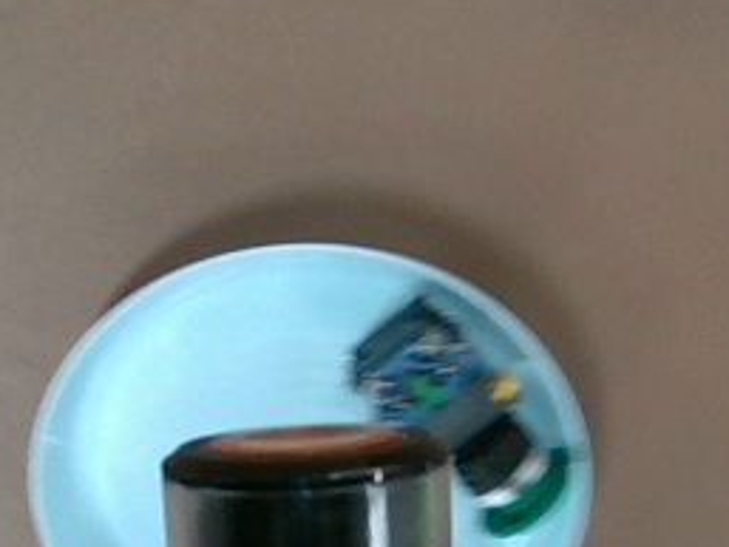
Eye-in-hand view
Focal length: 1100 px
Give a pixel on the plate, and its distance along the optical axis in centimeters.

(x=103, y=494), 38.6cm

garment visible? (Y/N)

N

